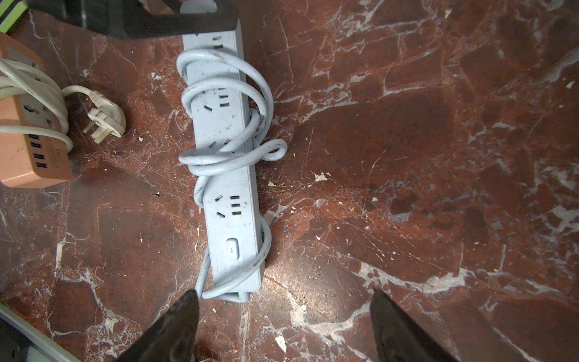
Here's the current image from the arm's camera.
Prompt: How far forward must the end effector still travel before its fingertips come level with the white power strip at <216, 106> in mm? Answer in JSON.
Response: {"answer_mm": 111}

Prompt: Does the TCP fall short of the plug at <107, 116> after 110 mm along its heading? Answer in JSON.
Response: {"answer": true}

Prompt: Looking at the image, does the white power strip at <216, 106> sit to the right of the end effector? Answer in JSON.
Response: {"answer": false}

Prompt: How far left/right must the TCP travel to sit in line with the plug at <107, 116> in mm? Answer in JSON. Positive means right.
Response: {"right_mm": -208}

